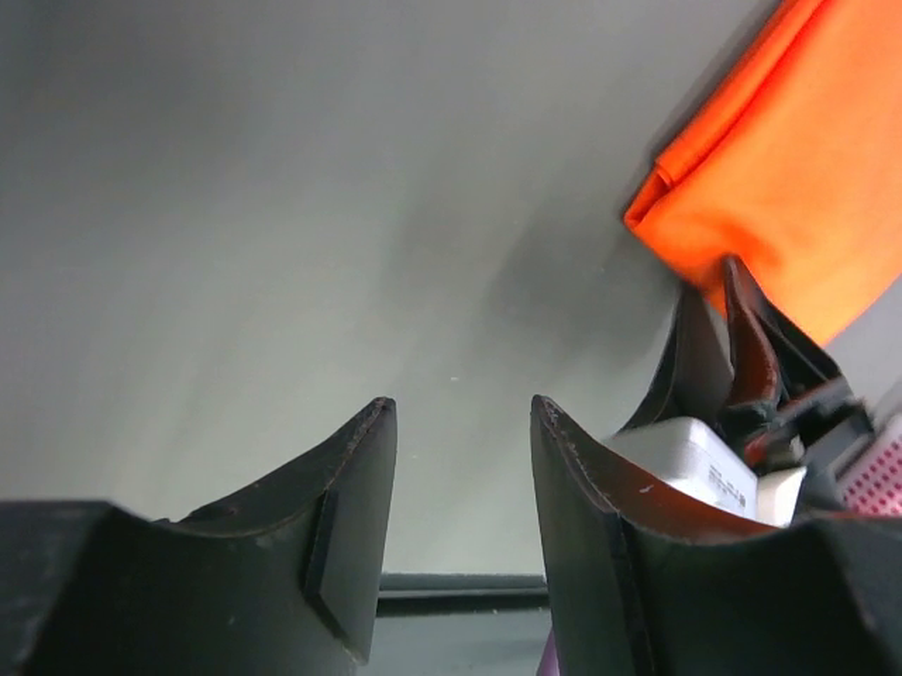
How far is the orange fabric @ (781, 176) from the end of the gripper fingers? Answer in a sentence.
Answer: That's about 208 mm.
